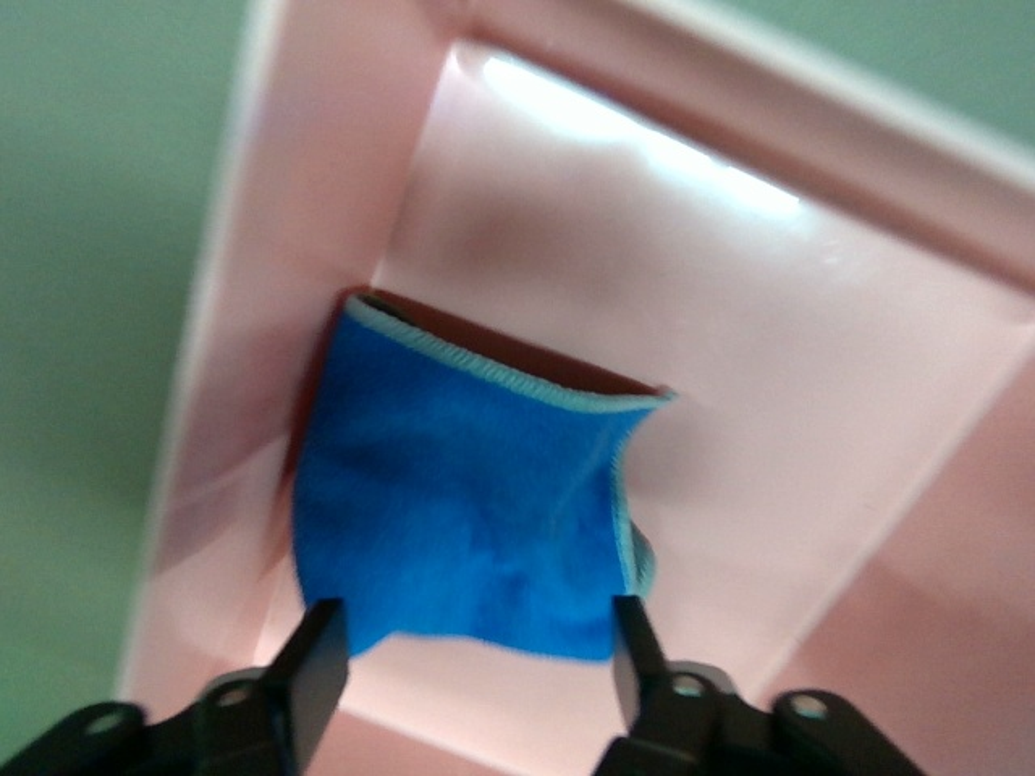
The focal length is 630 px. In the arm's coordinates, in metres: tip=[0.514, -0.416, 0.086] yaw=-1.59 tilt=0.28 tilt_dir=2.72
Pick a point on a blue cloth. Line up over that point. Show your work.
Blue cloth: pixel (461, 510)
Spot straight below the gripper: (505, 510)
Gap right in the image ~ -0.015 m
Gap up in the image ~ -0.001 m
Image right, in the arm's axes = (cos(yaw), sin(yaw)) = (cos(-1.59), sin(-1.59)) = (-0.019, -1.000)
Image up, in the arm's axes = (-sin(yaw), cos(yaw)) = (1.000, -0.019)
Move = gap right * image right + gap up * image up = -0.015 * (-0.019, -1.000) + (-0.001) * (1.000, -0.019) = (-0.001, 0.015) m
Target = tip + move = (0.514, -0.416) + (-0.001, 0.015) = (0.513, -0.401) m
Distance to move = sqrt((-0.001)**2 + 0.015**2) = 0.015 m
Lined up before the move (within 0.02 m)? 0.015 < 0.02, so yes
